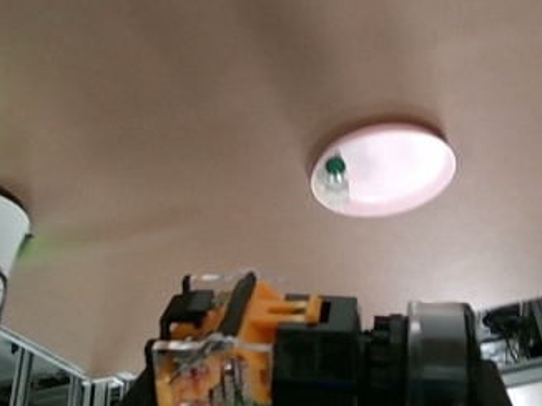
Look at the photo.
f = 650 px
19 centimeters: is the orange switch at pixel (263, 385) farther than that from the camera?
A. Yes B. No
B
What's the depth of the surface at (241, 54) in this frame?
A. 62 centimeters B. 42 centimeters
A
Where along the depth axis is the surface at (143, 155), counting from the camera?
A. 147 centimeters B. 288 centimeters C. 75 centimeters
C
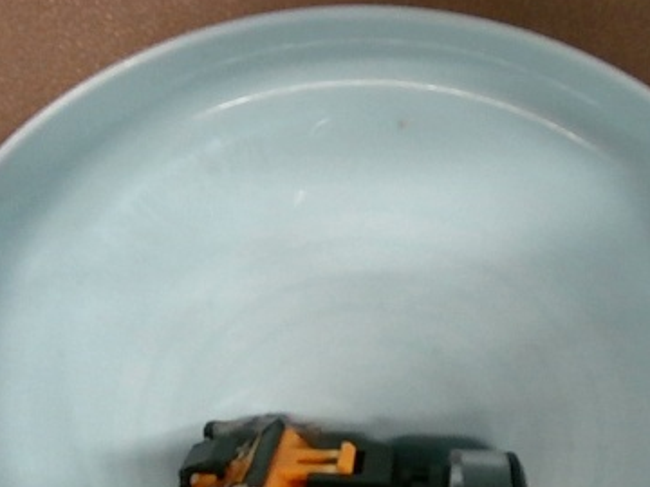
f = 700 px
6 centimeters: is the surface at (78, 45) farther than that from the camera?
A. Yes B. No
A
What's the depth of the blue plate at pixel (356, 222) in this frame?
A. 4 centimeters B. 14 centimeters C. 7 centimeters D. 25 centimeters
B
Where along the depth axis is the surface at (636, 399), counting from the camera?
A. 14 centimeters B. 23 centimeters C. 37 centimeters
A
